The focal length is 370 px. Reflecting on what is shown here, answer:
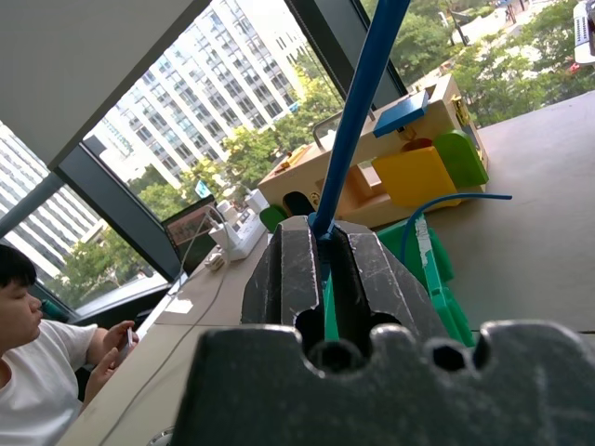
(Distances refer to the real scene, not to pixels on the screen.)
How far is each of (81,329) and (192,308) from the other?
46.5 centimetres

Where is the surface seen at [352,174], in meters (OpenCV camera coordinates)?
(0.101, -0.080, 0.616)

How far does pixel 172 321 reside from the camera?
2.646 ft

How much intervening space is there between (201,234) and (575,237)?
0.993 meters

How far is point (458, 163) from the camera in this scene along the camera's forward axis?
1.457 feet

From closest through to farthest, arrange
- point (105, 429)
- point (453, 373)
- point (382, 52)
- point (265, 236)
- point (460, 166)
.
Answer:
1. point (453, 373)
2. point (382, 52)
3. point (460, 166)
4. point (105, 429)
5. point (265, 236)

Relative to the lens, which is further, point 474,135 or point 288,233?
point 474,135

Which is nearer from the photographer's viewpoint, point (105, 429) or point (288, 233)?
point (288, 233)

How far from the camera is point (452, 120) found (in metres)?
0.435

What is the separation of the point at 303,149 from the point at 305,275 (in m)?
0.555

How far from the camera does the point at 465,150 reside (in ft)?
1.423

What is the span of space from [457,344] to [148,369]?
75.0 centimetres

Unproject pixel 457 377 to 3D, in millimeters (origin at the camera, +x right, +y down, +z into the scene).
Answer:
(23, 22, 52)

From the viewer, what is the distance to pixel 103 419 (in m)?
0.645

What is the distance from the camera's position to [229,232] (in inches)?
32.10

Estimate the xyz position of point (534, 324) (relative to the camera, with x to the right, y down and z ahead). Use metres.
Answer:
(0.040, 0.017, 0.061)

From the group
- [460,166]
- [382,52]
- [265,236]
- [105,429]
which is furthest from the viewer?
[265,236]

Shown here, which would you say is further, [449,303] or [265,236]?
[265,236]

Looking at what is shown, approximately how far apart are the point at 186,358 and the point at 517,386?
664 millimetres

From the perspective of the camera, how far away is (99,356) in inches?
39.47

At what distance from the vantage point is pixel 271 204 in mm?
634

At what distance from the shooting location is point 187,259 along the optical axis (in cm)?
124.6

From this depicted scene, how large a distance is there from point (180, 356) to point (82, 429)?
0.231 m
